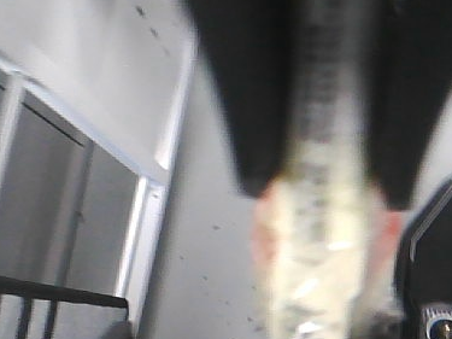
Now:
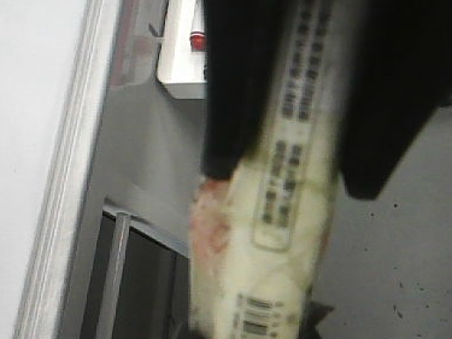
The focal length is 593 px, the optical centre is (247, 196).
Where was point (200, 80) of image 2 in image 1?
out of view
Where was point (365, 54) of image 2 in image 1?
moved
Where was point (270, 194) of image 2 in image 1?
moved
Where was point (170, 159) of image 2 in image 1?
[76, 31]
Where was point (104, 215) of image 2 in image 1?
out of view
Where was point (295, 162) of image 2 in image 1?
moved
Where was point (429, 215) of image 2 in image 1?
hidden
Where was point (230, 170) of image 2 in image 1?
moved
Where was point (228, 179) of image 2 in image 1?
moved
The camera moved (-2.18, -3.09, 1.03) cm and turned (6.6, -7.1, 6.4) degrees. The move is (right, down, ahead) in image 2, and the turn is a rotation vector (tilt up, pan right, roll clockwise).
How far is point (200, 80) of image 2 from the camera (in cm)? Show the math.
In image 1: out of view, so can't triangulate
Depth ~ 45.0 cm
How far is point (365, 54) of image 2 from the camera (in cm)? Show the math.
In image 1: it moved, so can't triangulate
Depth ~ 8.1 cm
